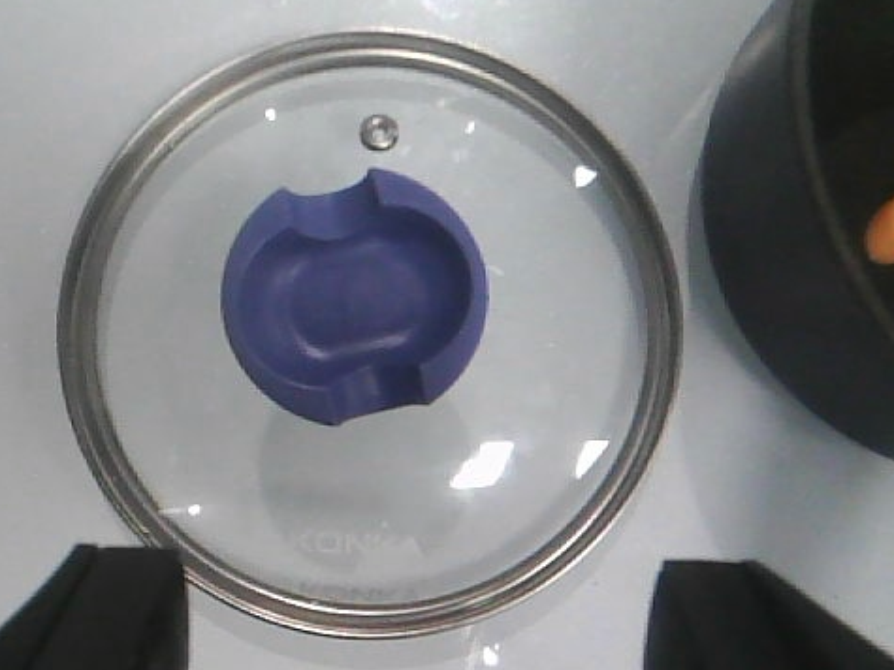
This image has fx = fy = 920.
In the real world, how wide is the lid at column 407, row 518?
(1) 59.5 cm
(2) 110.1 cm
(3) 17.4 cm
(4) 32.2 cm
3
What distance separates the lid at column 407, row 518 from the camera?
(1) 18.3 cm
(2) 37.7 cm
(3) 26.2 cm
3
